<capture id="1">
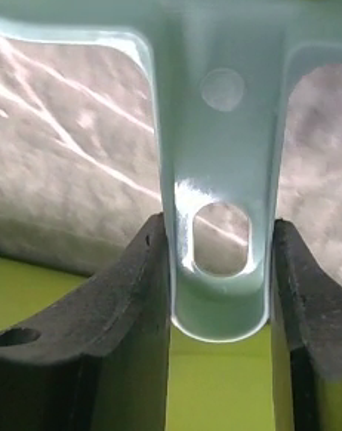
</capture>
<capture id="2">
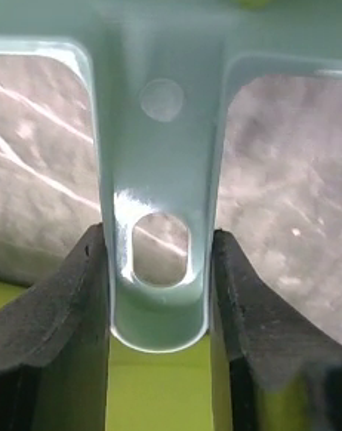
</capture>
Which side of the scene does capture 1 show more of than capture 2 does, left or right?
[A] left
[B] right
[A]
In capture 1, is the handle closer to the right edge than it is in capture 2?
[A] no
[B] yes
[B]
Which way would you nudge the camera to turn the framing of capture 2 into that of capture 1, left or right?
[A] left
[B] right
[A]
